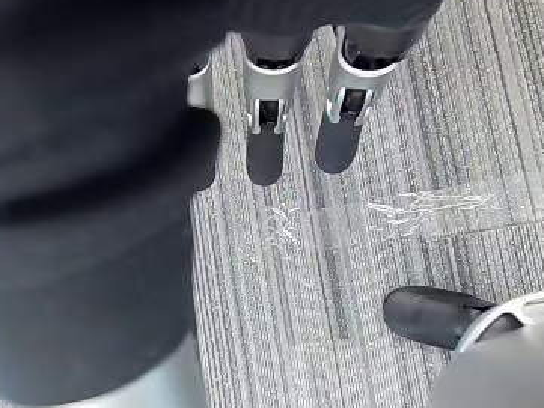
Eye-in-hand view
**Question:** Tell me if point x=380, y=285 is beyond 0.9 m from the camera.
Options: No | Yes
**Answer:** No

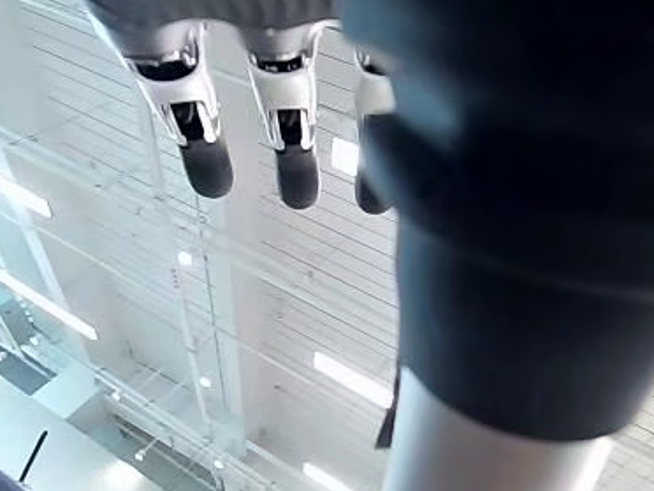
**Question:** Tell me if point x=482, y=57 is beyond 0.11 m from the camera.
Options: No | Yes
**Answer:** No

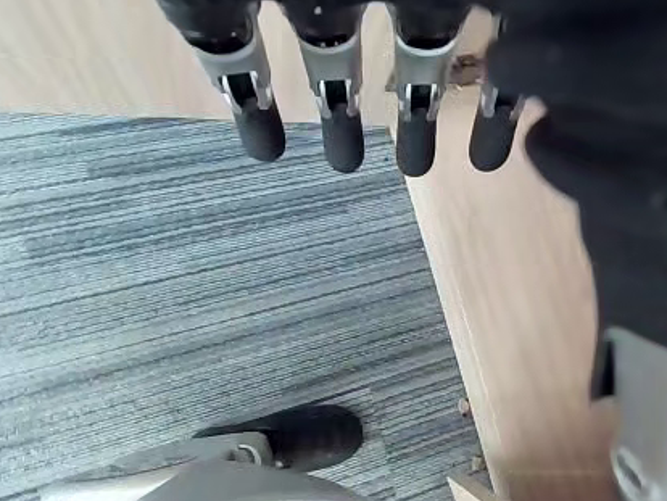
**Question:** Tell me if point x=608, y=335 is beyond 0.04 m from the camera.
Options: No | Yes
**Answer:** Yes

